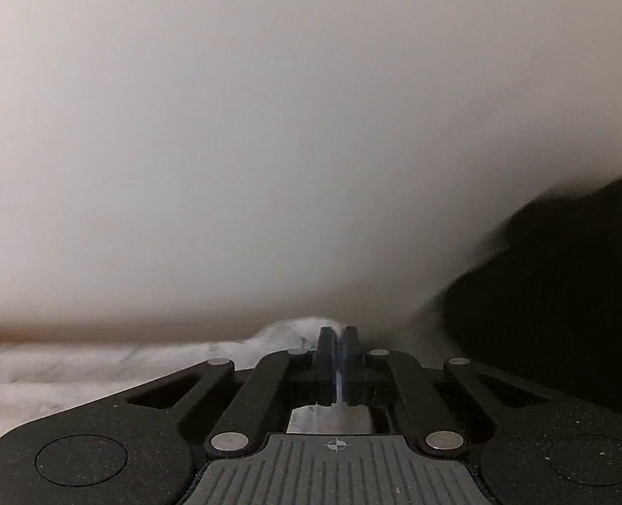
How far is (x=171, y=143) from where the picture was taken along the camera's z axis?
15.3 centimetres

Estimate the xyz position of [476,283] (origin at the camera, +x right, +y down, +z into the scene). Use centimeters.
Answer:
(10.7, 2.0, 22.4)

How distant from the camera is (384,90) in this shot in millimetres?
169

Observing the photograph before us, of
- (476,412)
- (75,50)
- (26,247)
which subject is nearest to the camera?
(476,412)

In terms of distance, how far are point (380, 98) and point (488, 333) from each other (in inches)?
5.76

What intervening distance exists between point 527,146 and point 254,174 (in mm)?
180

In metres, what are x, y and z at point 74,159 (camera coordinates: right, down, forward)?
(-0.109, -0.042, 0.141)

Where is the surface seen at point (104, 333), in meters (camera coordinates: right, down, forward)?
(-0.121, 0.047, 0.190)

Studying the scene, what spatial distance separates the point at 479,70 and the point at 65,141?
21.6cm

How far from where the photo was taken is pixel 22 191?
13.8 cm

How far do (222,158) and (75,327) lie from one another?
0.430ft

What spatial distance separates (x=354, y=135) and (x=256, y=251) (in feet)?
0.26

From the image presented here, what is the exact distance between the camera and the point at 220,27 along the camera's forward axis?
13.4cm

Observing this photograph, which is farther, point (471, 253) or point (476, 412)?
point (471, 253)

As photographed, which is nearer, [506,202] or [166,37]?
[166,37]

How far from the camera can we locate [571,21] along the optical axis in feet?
0.56

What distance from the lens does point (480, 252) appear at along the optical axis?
24.4 cm

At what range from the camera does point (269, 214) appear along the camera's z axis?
186mm

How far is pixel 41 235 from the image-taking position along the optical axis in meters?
0.15

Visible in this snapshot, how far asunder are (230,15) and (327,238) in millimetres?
125

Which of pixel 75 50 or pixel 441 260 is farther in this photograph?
pixel 441 260

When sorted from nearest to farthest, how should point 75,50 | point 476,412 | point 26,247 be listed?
point 476,412, point 75,50, point 26,247

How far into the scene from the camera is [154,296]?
0.620 ft
